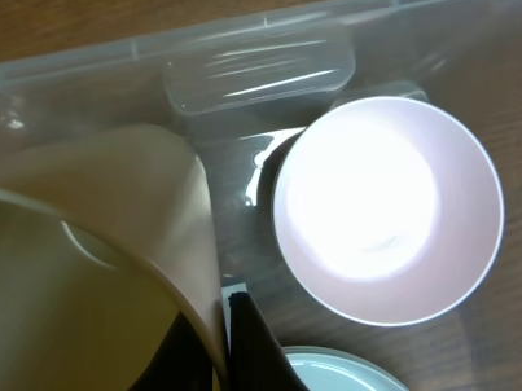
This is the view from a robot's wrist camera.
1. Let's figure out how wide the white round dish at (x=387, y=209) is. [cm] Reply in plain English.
The white round dish at (x=387, y=209): about 12.0 centimetres.
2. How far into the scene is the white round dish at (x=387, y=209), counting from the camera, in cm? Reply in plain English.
Roughly 23.0 centimetres.
